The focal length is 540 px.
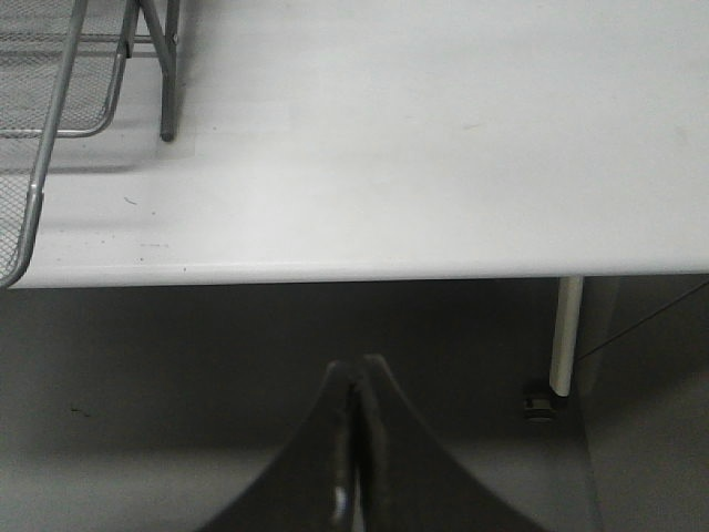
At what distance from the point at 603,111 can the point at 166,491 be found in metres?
0.971

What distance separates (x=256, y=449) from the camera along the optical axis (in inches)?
41.43

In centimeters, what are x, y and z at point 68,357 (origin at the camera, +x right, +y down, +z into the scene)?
(-57.3, 21.1, 111.4)

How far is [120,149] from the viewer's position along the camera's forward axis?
428 millimetres

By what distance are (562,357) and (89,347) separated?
920 millimetres

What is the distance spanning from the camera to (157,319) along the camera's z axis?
1121mm

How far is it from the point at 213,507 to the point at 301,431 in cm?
105.4

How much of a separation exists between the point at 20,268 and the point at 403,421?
10.22 inches

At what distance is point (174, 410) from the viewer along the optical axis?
1.080 metres

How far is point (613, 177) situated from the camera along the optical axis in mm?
425

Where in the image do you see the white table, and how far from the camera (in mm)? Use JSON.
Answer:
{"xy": [388, 133], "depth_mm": 439}

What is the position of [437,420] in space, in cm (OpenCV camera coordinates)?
(16.7, 32.6, 106.6)

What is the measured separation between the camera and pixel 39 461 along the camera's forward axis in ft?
3.439

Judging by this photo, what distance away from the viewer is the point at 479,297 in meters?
1.120

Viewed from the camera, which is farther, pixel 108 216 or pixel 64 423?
pixel 64 423

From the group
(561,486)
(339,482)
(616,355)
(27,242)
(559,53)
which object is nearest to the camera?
(339,482)

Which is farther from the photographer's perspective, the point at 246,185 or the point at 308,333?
the point at 308,333

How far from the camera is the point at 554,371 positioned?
40.29 inches
